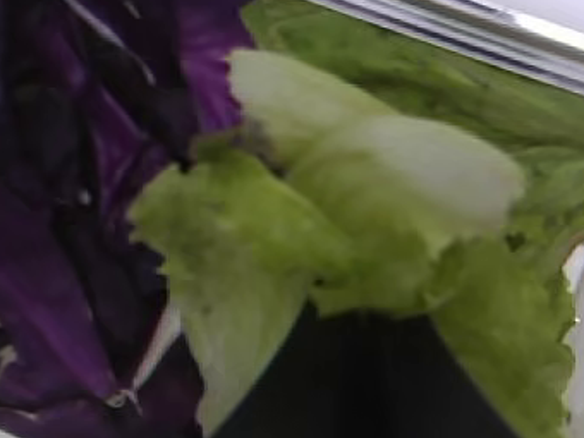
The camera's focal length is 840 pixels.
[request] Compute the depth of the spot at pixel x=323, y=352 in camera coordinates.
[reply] 0.097 m
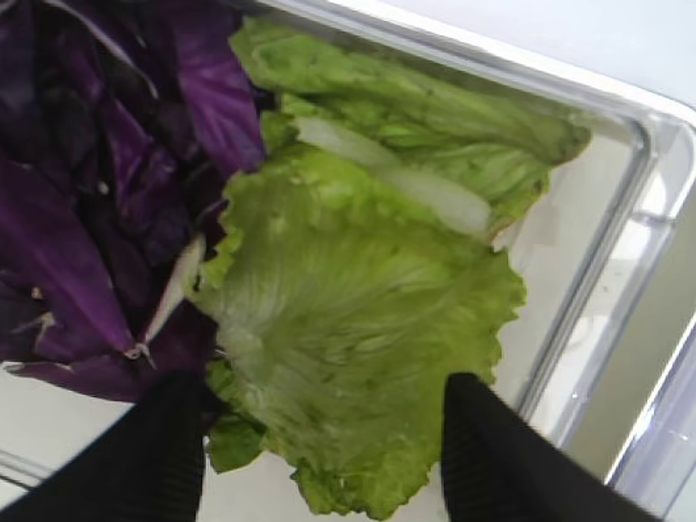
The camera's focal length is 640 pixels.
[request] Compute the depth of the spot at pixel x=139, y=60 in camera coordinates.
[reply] 0.158 m
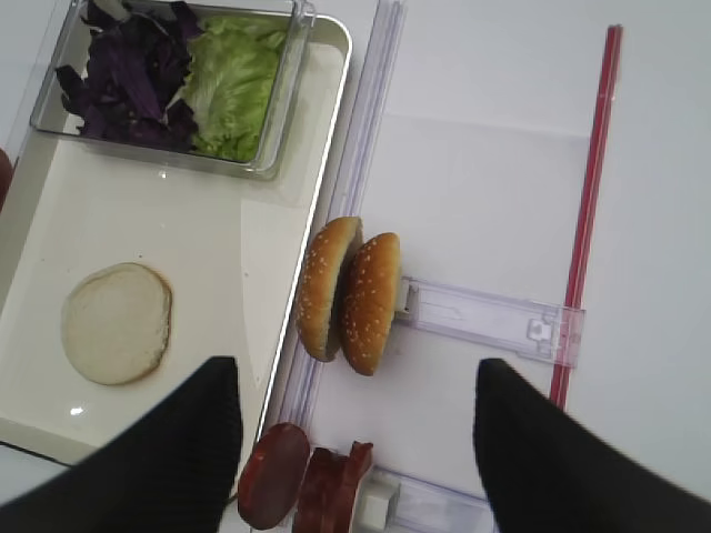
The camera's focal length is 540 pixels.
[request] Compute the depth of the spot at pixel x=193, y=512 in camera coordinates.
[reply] 0.092 m
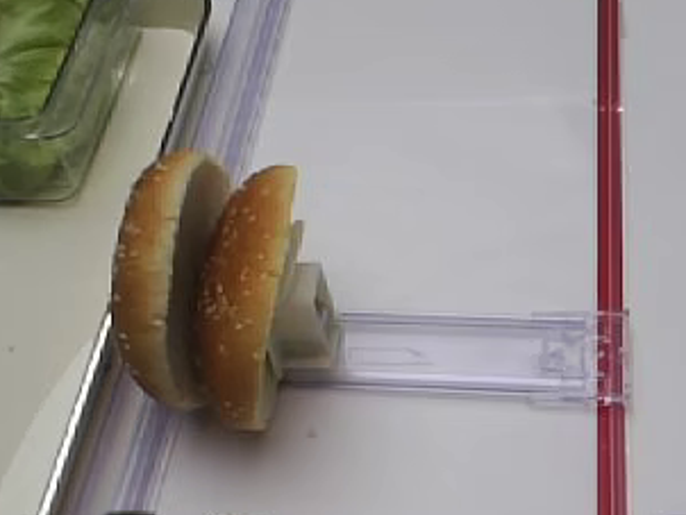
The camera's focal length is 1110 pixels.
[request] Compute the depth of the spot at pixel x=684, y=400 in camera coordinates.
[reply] 0.388 m
